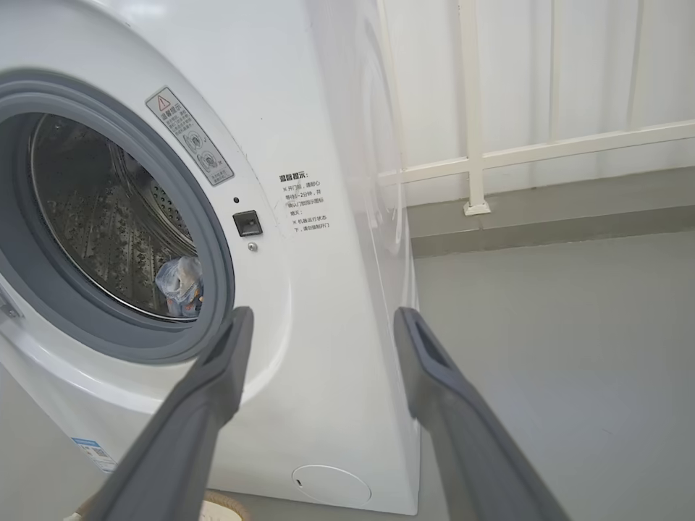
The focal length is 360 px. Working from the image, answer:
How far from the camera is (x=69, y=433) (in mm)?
551

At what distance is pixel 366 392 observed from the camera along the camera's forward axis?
354 mm

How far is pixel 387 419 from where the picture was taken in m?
0.370

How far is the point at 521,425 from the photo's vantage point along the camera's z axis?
0.567 meters

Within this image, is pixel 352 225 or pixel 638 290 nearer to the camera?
pixel 352 225

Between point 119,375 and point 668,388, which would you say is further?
point 668,388

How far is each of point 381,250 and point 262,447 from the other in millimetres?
299

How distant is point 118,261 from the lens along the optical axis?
20.28 inches

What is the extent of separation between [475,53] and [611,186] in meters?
0.541

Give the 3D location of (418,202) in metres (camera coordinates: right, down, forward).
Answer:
(0.217, -0.175, 1.116)

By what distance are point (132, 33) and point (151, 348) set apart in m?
0.343

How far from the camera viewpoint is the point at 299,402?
381 mm

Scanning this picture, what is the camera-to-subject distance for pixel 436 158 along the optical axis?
0.999 metres

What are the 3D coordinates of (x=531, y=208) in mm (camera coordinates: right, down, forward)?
(501, -144, 1022)

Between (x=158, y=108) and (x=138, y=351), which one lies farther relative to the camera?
(x=138, y=351)

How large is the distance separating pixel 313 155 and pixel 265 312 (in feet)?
0.561

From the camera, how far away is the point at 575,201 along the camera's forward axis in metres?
0.995
